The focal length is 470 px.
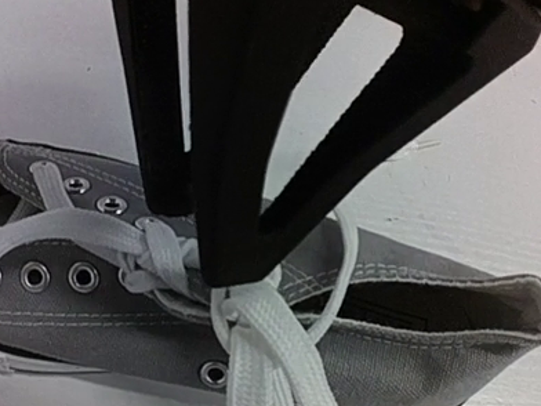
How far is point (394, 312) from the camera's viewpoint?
0.132 m

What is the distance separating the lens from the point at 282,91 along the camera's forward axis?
2.40 inches

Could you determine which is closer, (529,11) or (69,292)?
(529,11)

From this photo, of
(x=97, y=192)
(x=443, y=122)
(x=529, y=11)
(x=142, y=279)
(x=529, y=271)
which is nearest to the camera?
(x=529, y=11)

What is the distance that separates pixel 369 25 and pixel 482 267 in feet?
0.536

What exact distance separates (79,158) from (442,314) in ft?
0.441

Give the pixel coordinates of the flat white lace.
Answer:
(258,381)

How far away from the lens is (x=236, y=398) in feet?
0.318

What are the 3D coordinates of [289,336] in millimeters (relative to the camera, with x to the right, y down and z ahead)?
(4, 29, 100)

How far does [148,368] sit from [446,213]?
6.18 inches

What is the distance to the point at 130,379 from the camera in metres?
0.160

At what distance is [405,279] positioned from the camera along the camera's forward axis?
133 mm

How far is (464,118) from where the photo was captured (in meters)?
0.252

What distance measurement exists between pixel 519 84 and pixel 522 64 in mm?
26

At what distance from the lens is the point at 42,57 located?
230 millimetres

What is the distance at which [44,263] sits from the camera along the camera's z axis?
0.439ft

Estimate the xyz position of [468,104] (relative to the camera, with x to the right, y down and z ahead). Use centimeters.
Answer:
(11.7, -6.0, 25.9)

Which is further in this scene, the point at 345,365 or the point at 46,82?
the point at 46,82
